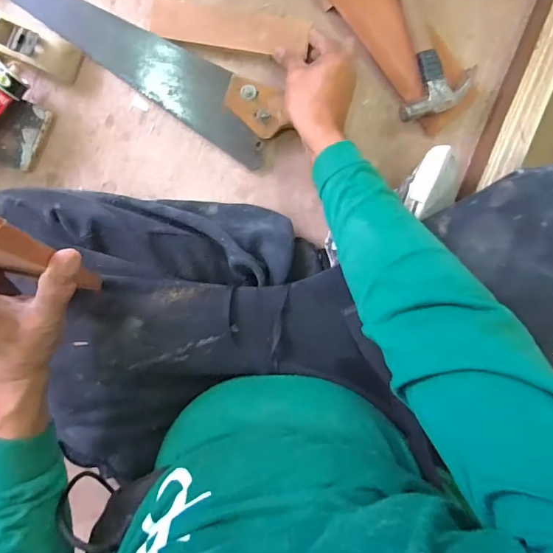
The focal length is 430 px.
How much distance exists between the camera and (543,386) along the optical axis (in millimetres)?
298

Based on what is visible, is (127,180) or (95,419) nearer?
(95,419)

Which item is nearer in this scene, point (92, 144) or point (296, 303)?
point (296, 303)

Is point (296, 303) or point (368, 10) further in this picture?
point (368, 10)

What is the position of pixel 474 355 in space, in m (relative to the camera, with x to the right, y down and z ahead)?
(0.132, 0.050, 0.326)

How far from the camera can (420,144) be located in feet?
1.883

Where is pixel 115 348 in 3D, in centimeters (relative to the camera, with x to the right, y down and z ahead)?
(-16.7, 6.9, 43.0)

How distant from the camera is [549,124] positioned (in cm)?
91.0

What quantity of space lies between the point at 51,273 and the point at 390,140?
1.515 ft

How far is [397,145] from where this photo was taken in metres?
0.574

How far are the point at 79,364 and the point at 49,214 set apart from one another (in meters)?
0.157

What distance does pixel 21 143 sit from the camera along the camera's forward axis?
1.578 feet

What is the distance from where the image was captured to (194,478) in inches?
13.75

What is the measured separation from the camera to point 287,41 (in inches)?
19.84

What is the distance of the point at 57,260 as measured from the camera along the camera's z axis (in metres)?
0.274

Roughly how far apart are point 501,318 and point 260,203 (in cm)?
30.8

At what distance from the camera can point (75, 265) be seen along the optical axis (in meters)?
0.284

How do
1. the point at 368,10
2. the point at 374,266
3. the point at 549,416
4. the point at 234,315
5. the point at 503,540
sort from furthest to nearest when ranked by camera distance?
1. the point at 368,10
2. the point at 234,315
3. the point at 374,266
4. the point at 549,416
5. the point at 503,540

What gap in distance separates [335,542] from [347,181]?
11.61 inches

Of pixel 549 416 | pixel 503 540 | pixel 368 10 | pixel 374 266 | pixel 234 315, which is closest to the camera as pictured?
pixel 503 540

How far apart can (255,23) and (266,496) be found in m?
0.503

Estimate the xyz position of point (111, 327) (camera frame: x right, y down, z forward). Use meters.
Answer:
(-0.171, 0.049, 0.429)

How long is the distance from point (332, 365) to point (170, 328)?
167 millimetres
